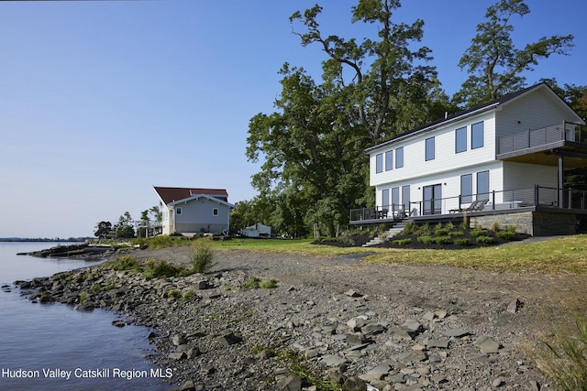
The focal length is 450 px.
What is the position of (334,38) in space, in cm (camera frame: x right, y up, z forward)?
(373, 1442, 4075)

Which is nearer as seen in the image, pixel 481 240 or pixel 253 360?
pixel 253 360

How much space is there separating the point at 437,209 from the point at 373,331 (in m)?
21.6

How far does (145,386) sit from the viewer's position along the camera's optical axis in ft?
23.5

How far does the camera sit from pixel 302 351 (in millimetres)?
7602

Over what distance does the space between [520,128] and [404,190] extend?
885 cm

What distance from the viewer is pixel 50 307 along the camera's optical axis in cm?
1534

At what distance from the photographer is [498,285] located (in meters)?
10.2

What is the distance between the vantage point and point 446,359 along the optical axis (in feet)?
20.8

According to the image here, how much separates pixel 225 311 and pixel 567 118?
25267 millimetres

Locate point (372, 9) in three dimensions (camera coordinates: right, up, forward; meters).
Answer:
(6.88, 16.13, 38.62)

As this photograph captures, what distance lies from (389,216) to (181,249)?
50.0 feet

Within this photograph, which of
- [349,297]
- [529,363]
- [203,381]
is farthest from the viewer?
[349,297]

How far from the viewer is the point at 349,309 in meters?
9.49

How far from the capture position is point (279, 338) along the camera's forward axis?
846 centimetres

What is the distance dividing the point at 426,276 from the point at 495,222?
1110 cm

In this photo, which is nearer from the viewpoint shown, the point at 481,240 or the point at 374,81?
the point at 481,240

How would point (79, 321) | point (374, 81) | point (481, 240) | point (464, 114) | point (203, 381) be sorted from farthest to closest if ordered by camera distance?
point (374, 81), point (464, 114), point (481, 240), point (79, 321), point (203, 381)

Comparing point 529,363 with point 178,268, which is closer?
point 529,363

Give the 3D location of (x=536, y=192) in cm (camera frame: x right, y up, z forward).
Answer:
(1112, 13, 2044)

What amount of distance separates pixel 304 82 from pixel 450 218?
23488 millimetres

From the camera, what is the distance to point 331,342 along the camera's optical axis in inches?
306

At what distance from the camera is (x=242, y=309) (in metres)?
11.0
